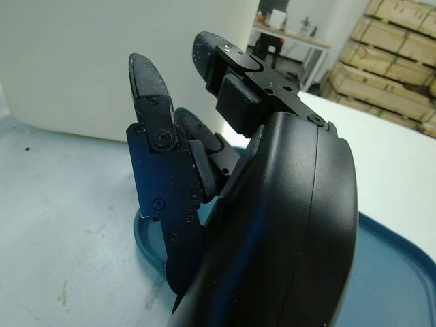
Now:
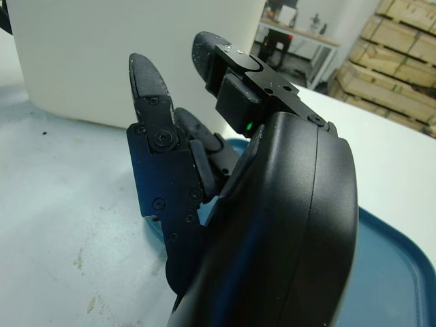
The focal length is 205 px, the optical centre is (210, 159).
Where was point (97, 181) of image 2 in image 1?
[83, 201]
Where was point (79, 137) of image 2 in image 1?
[64, 151]
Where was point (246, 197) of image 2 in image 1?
on the gripper
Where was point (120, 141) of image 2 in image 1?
[110, 154]
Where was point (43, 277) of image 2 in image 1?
[24, 316]
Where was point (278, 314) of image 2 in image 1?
on the gripper
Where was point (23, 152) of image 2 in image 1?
[3, 171]
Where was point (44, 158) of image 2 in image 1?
[26, 177]
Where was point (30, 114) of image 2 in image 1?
[12, 128]
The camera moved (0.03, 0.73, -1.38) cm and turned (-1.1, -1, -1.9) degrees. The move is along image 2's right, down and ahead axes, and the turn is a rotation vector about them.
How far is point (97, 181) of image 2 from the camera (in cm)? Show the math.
Match in image 1: (83, 201)
Lens distortion: small
Without the rotation = (83, 201) rotated by (1.1, 1, 1.9) degrees = (87, 192)
Parallax in y = 192 - 181 = 11 px
Pixels from centre = 192 - 159 = 33 px
Depth = (focal length * move down - pixels from centre * move ahead) / parallax = (205 * 0.73 - 33 * (-1.38)) / 11 = (149.65 - (-45.54)) / 11 = 195.19 / 11 = 17.7 cm
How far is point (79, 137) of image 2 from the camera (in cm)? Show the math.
Match in image 1: (64, 151)
Lens distortion: small
Without the rotation = (64, 151) rotated by (1.1, 1, 1.9) degrees = (70, 142)
Parallax in x = 70 - 79 = -9 px, too small to triangulate
Depth by eye: about 20.9 cm
